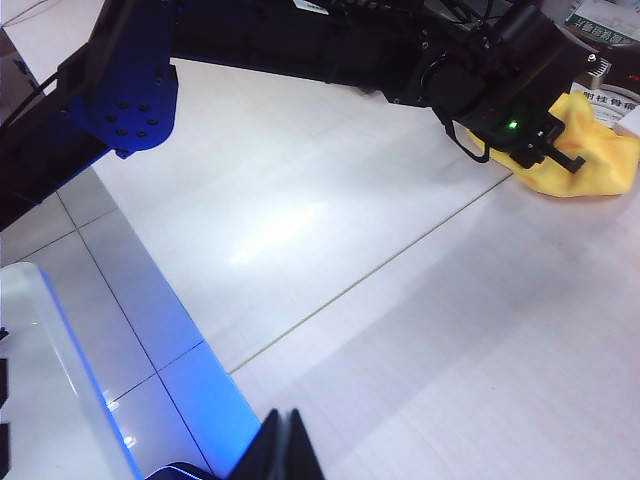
### depth check: the spot at pixel 215,31 beyond the spot at pixel 518,168? Write 1 for yes and 0 for no.
0

### what is distance between the spot at pixel 106,134 and the spot at pixel 518,168
Use centimetres.
43.9 cm

### Between the spot at pixel 65,268 and the spot at pixel 373,237, which is nearer the lens?
The spot at pixel 373,237

### how much farther is the spot at pixel 435,370 compared to the spot at pixel 106,134
Use centimetres.
11.1 cm

